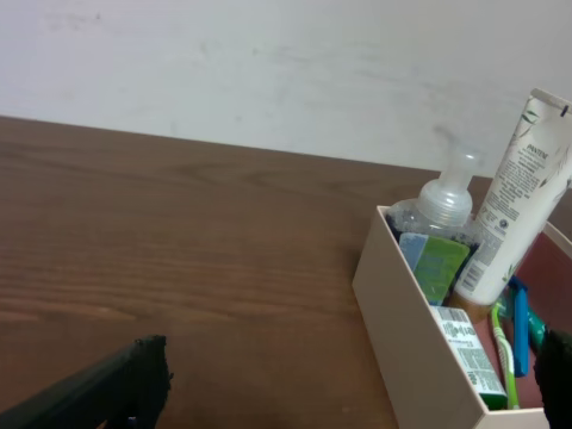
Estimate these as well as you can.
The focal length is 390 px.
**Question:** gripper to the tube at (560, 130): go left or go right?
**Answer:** right

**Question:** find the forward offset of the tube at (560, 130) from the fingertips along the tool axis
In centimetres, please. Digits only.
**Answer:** 21.3

